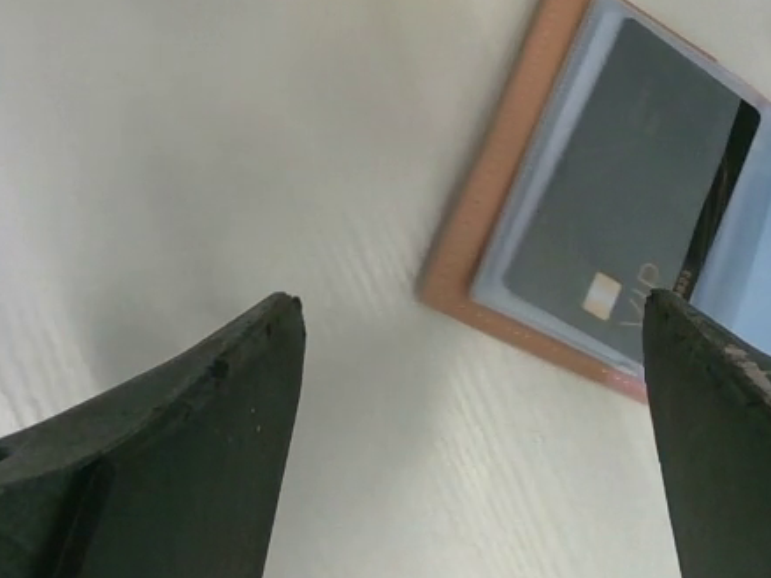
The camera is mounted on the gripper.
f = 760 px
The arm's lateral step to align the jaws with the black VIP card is 0.04 meters right.
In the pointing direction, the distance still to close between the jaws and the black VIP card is 0.05 meters.
